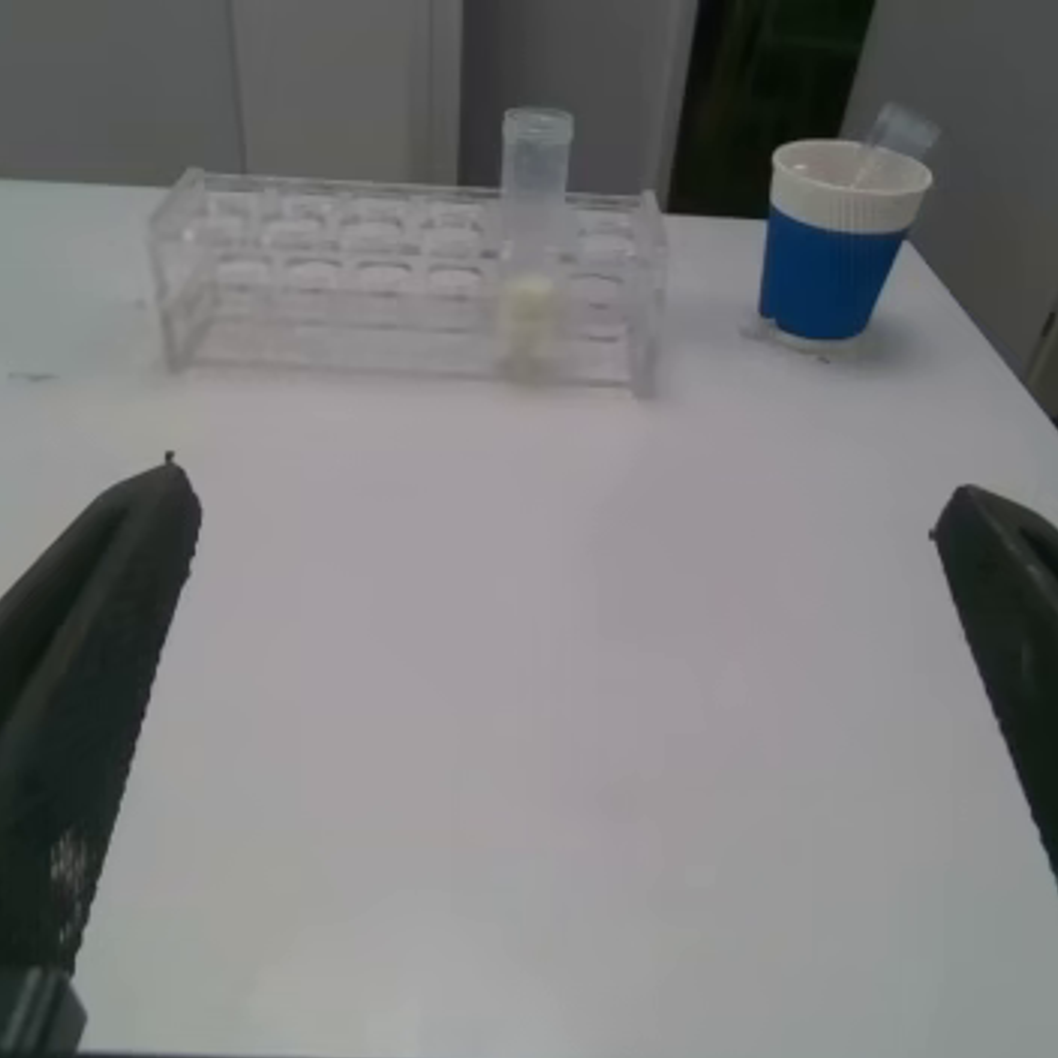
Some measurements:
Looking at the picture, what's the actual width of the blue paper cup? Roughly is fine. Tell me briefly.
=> 6 centimetres, roughly.
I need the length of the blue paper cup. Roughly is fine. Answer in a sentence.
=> I'd put the blue paper cup at 10 centimetres.
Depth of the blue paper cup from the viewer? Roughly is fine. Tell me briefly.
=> Depth: 47 centimetres.
